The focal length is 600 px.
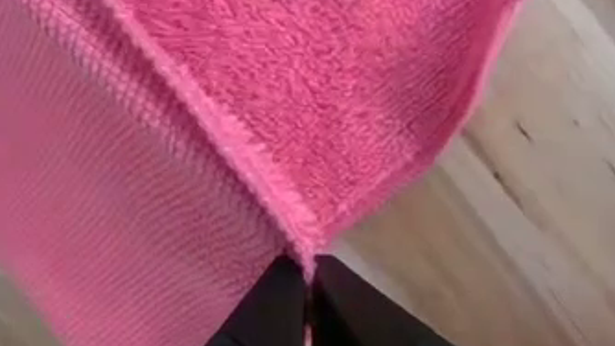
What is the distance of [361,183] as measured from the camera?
0.547 ft

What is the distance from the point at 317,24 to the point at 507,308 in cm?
9.9

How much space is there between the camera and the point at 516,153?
0.174 m

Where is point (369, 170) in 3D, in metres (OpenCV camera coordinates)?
(0.016, -0.001, 0.167)

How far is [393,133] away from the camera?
0.550 ft

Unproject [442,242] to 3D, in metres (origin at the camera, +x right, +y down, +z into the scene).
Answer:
(0.039, 0.020, 0.178)

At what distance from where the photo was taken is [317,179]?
6.45 inches

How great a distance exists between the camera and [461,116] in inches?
6.68

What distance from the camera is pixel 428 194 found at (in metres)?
0.176

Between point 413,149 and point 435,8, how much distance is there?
3.9 cm

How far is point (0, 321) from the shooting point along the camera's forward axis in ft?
0.600

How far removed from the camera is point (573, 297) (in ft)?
0.589

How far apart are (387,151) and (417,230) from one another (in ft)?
0.087

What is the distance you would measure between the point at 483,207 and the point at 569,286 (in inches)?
1.35

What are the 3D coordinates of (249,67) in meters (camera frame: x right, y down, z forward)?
(-0.016, -0.028, 0.159)

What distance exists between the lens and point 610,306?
180 millimetres

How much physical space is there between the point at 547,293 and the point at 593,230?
22mm

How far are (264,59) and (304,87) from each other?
1.3 centimetres
